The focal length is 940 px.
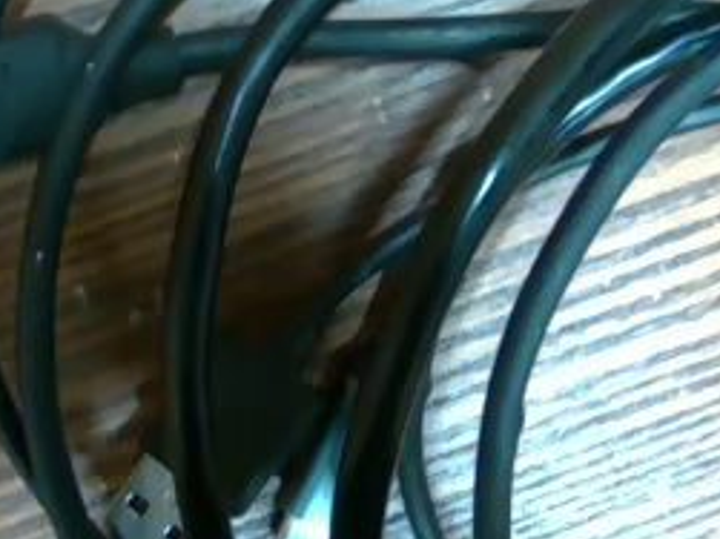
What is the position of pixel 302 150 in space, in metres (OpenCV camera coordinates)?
(-0.007, -0.014, 0.110)

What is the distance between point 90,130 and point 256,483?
0.149 feet

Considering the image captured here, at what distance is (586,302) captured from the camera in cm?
12.0

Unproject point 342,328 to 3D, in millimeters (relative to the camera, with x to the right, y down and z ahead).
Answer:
(-2, 7, 116)

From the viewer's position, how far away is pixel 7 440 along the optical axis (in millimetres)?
109

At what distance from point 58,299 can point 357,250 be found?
0.04 metres

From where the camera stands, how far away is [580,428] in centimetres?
12.4

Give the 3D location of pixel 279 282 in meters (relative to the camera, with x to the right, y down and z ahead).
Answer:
(-0.010, 0.002, 0.113)

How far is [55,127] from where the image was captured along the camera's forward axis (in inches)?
3.95

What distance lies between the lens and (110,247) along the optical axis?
110mm

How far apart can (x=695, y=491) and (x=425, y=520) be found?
0.128 feet

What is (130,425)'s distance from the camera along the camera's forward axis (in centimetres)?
11.4

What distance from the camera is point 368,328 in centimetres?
11.5

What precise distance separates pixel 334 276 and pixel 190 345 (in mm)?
22

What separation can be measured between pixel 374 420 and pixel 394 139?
35 millimetres

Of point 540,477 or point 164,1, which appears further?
point 540,477

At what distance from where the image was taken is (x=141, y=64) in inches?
4.01

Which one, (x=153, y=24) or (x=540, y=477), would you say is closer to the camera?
(x=153, y=24)

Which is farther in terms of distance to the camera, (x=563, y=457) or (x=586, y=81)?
(x=563, y=457)

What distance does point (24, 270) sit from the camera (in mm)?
99

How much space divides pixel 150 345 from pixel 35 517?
0.03 metres
